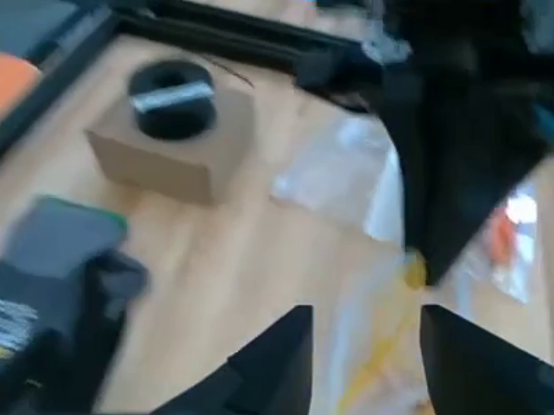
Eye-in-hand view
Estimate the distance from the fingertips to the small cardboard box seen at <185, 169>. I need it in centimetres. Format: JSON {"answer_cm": 29.9}
